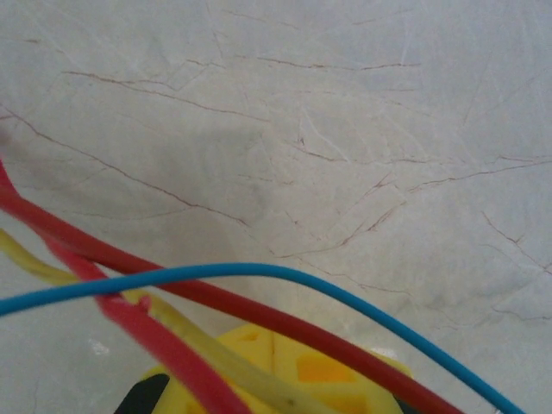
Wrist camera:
distance from camera to the spot at pixel 238,177: 0.087 m
distance from the spot at pixel 88,15 to the spot at pixel 170,217: 0.050 m
lens-to-spot at pixel 222,274 distance: 0.088 m
the spot at pixel 170,217 distance from viewpoint: 0.085 m
measured depth of the spot at pixel 163,137: 0.083 m
the spot at pixel 80,91 distance from the spot at pixel 238,177: 0.042 m
the spot at pixel 169,68 to the spot at pixel 163,137 dist: 0.017 m
